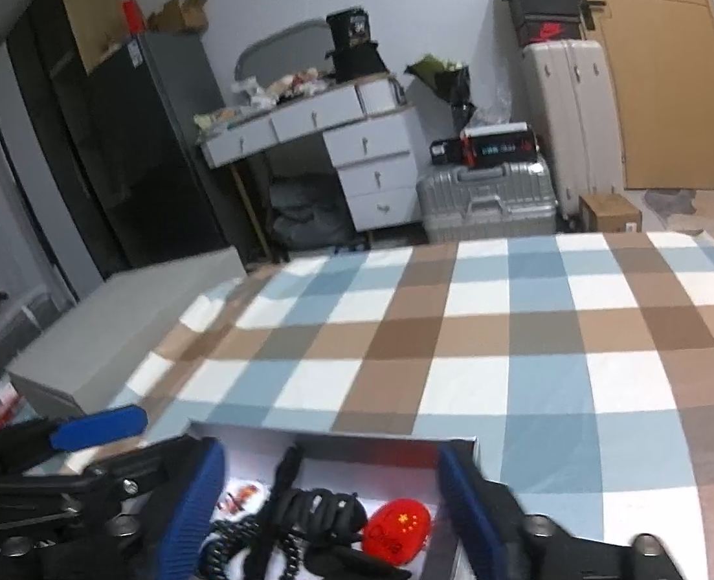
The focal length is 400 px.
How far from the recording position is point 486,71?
1615 mm

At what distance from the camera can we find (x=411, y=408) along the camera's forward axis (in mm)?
279

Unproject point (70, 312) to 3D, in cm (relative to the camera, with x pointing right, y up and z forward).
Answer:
(-60.1, -2.9, 68.3)

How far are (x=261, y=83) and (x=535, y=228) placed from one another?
1.526 metres

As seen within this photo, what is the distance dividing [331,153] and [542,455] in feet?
5.078

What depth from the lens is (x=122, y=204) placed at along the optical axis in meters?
2.053

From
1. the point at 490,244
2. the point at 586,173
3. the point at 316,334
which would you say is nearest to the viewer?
the point at 316,334

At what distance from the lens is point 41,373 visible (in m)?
0.449

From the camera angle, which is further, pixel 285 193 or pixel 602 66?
pixel 285 193

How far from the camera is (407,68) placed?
1.564 meters

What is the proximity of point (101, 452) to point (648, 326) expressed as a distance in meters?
0.527

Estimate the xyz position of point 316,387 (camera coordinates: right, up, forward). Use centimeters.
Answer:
(-3.4, -8.2, 33.1)

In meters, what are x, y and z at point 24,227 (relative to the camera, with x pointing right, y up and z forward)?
(-2.652, 0.617, 2.381)

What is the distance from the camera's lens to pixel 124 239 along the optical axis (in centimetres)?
222.6

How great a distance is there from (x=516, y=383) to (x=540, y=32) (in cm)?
149.9

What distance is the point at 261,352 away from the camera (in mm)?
408

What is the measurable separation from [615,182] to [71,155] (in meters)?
2.910

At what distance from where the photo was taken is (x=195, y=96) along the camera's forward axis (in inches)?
71.13

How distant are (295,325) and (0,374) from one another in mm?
1475

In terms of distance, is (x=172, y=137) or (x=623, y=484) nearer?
(x=623, y=484)

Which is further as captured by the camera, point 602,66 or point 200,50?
point 200,50

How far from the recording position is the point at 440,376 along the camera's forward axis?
0.300 m

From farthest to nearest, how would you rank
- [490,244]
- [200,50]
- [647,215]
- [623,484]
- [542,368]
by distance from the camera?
1. [200,50]
2. [647,215]
3. [490,244]
4. [542,368]
5. [623,484]
